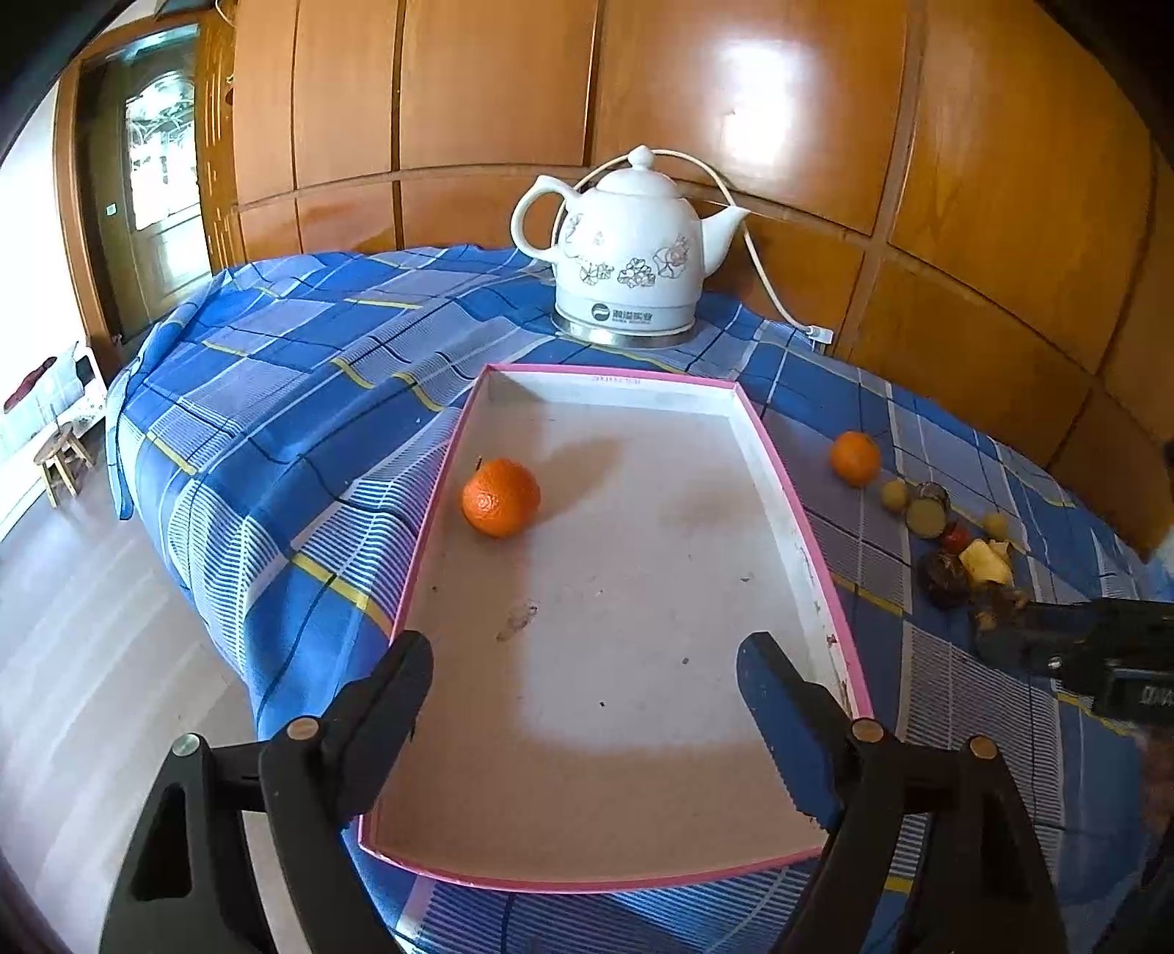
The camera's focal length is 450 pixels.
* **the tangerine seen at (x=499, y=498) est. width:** 1.4 inches
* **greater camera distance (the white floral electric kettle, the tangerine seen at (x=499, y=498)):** The white floral electric kettle
